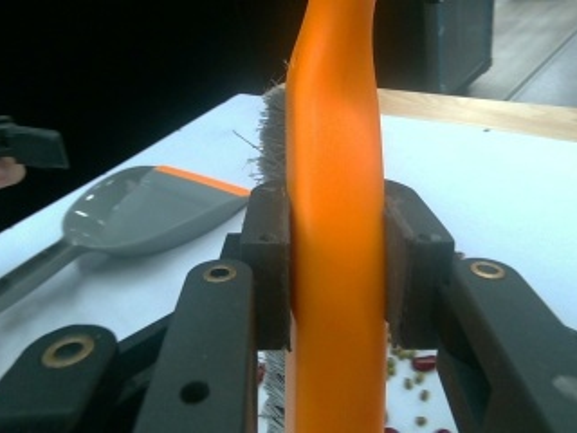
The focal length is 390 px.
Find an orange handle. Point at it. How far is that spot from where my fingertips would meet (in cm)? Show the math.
Where the fingertips would meet: at (331, 239), depth ≈ 11.2 cm
Orange handle: at (336, 356), depth ≈ 7.9 cm
Forward = object depth - fingertip depth = 7.9 - 11.2 = -3.3 cm
Right of the fingertips ≈ -0.2 cm
Down from the fingertips ≈ 2.2 cm
Distance = sqrt(forward^2 + right^2 + down^2) = sqrt((-3.3)^2 + (-0.2)^2 + 2.2^2) = 4.0 cm
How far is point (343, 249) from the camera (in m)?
0.080
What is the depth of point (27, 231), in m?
0.445
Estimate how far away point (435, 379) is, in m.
0.211
